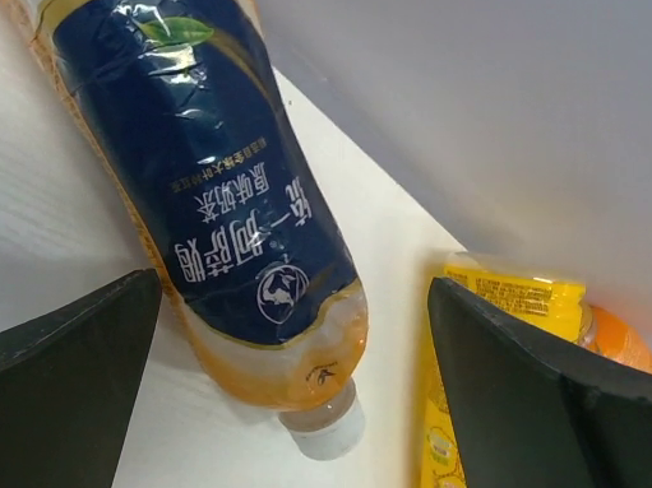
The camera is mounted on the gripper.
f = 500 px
Lining my fingers up with the yellow bottle at 134,9 takes a sideways move of 3.5 cm to the left.
Seen from the camera, the blue label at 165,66 lies at a depth of 11.8 cm.
The range from the camera to the yellow bottle at 134,9 is 11.2 cm.
Lining my fingers up with the blue label takes a sideways move of 2.9 cm to the left.
